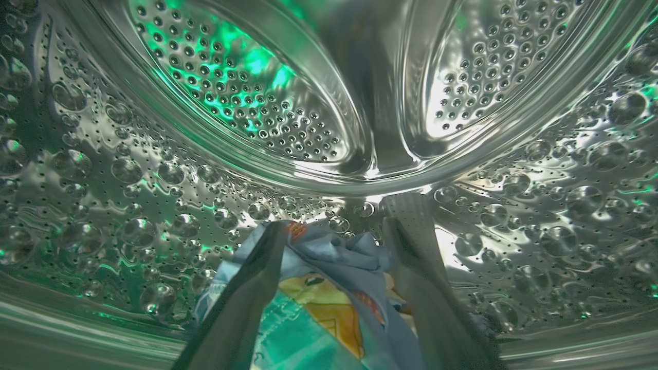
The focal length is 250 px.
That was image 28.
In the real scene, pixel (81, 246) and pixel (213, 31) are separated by 20.9 centimeters, point to point.
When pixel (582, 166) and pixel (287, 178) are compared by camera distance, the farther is pixel (287, 178).
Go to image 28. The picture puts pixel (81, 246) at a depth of 17.4 centimeters.
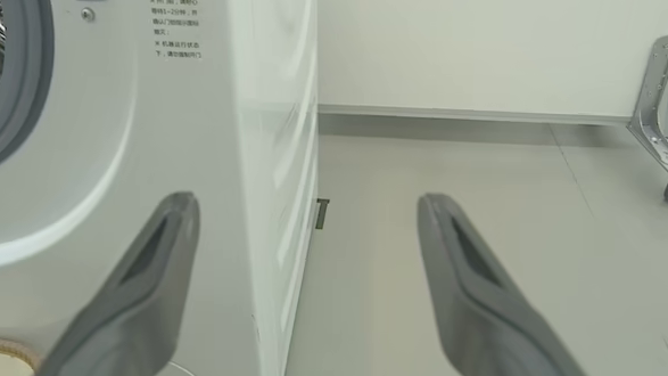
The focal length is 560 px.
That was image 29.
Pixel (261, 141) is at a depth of 42.8 centimeters.
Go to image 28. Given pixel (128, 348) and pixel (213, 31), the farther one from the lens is pixel (213, 31).
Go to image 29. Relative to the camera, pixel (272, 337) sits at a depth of 54.0 centimeters.
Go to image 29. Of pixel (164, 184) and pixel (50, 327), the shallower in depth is pixel (164, 184).
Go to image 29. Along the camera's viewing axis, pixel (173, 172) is 38.6 centimeters out.
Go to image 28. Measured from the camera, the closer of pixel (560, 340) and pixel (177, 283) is pixel (560, 340).
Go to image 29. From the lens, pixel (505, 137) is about 125.2 centimeters away.
